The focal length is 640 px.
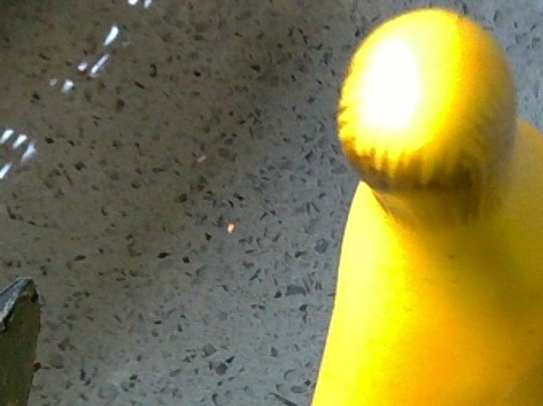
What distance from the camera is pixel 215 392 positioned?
15.1 centimetres

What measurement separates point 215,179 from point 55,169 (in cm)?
4.4

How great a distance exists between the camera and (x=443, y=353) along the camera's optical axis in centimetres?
8.6

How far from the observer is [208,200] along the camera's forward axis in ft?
0.506

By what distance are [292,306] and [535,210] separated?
0.079m

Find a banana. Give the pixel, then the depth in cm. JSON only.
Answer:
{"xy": [447, 311], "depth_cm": 8.1}

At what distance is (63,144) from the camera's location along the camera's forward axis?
6.50 inches

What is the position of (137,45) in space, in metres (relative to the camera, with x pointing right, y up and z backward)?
(-0.034, 0.040, -0.161)

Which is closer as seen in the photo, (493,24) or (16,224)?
(493,24)

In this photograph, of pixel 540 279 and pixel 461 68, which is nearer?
pixel 461 68

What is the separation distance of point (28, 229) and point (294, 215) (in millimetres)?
71

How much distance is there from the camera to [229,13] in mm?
155

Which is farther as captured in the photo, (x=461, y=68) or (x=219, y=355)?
(x=219, y=355)

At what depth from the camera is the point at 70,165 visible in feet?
0.539

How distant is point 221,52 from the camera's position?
0.155m

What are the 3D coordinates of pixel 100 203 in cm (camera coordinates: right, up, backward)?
(-4.3, 0.0, -16.1)

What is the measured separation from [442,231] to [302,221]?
0.082m

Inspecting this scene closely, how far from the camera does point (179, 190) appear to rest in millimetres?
156
